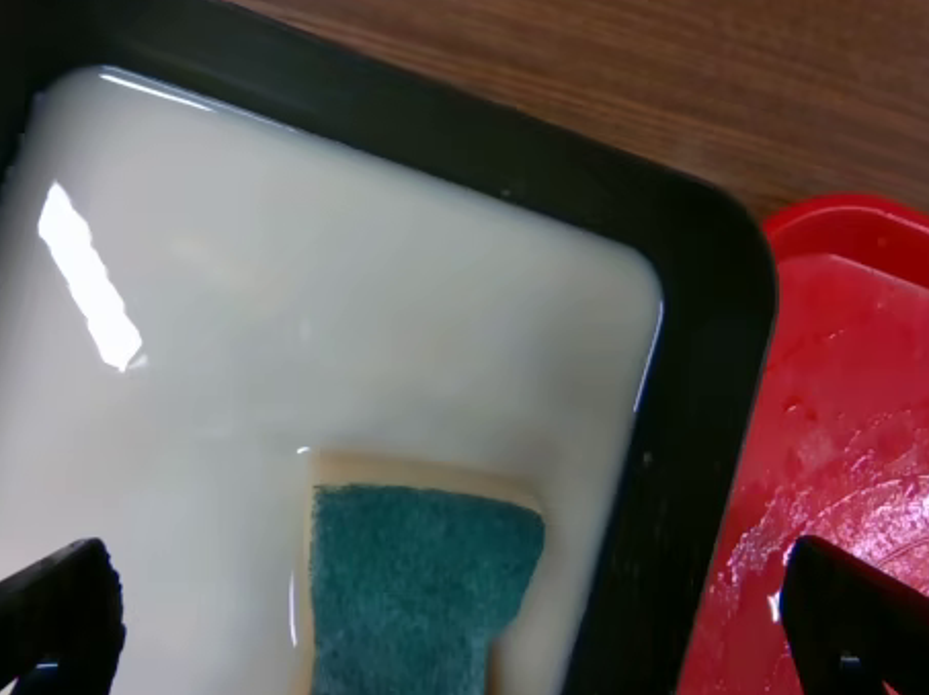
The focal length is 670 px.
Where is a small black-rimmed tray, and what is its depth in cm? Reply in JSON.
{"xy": [279, 212], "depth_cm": 17.0}
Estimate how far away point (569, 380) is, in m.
0.180
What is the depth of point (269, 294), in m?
0.169
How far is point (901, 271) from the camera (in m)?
0.198
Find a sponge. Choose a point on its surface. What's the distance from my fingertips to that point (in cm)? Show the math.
Where the fingertips would meet: pixel (445, 576), depth ≈ 9.5 cm
Sponge: pixel (425, 529), depth ≈ 14.5 cm
Forward = object depth - fingertip depth = 14.5 - 9.5 = 5.0 cm
Right of the fingertips ≈ -0.5 cm
Down from the fingertips ≈ 0.8 cm
Distance = sqrt(forward^2 + right^2 + down^2) = sqrt(5.0^2 + (-0.5)^2 + 0.8^2) = 5.1 cm
